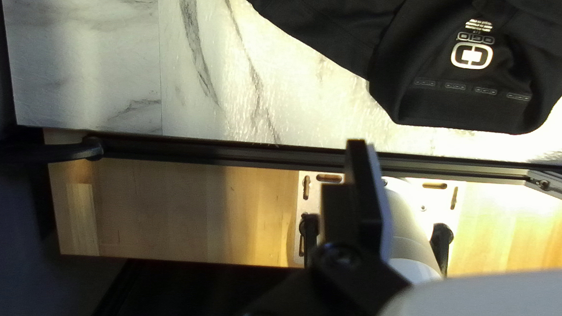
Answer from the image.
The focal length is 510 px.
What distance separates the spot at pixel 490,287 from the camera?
Looks like 2.9 in.
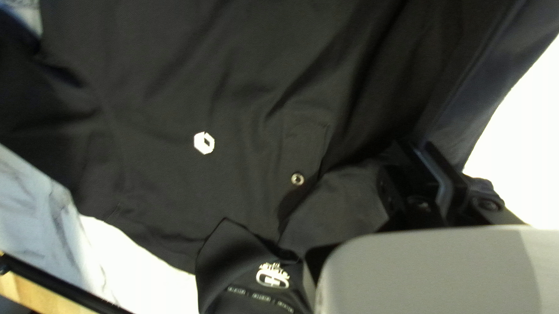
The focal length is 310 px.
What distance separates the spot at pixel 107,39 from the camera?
Looks like 10.5 in.
